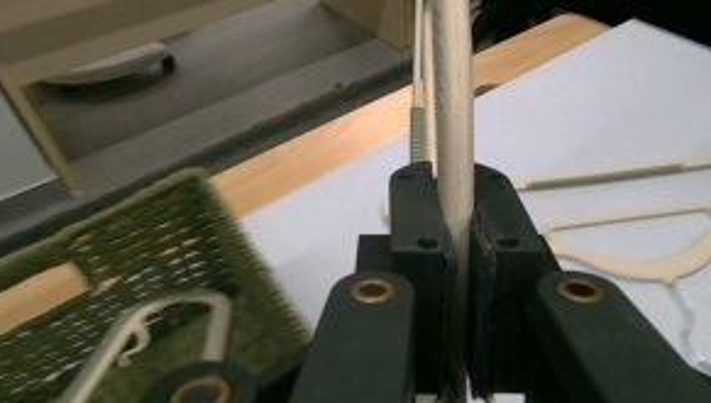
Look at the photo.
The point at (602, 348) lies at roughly 6 cm from the camera.
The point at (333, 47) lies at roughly 193 cm from the camera.
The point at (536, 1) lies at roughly 154 cm from the camera.
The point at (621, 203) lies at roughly 45 cm from the camera.
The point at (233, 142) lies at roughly 157 cm from the camera.
